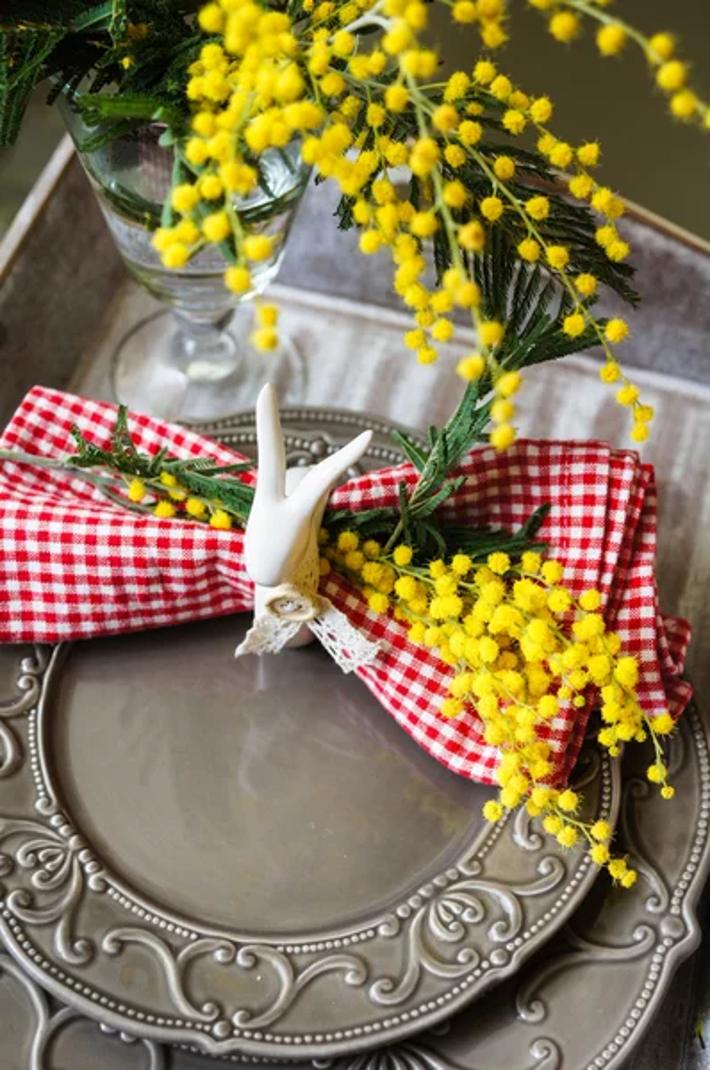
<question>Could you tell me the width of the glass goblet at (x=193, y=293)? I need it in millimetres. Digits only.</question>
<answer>75</answer>
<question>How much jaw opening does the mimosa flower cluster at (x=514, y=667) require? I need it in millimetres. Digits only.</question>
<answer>62</answer>
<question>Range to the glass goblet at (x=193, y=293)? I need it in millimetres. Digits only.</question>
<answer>687</answer>
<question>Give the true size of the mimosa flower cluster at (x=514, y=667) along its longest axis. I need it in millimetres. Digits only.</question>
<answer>141</answer>
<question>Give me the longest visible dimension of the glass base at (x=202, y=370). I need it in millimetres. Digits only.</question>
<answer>81</answer>
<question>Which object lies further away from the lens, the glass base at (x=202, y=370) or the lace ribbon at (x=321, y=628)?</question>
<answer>glass base</answer>
